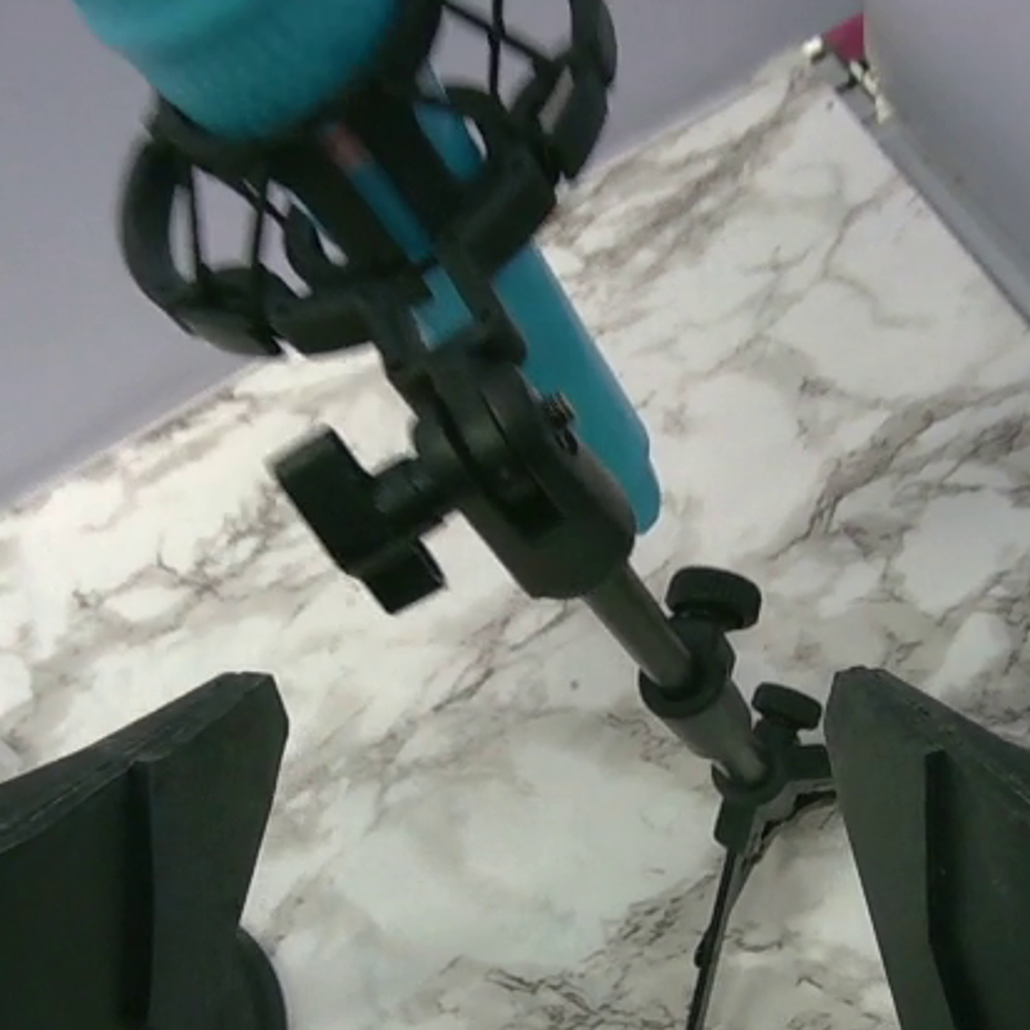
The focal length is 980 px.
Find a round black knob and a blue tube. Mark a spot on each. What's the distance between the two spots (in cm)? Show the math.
Round black knob: pixel (702, 593), depth ≈ 21.9 cm
Blue tube: pixel (245, 46), depth ≈ 13.6 cm
Gap across the image ≈ 10.8 cm
Depth gap = 21.9 - 13.6 = 8.3 cm
Distance = sqrt(gap across the image^2 + depth gap^2) = sqrt(10.8^2 + 8.3^2) = 13.6 cm
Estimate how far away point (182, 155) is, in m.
0.156
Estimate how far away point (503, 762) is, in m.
0.390
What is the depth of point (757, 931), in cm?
33.3
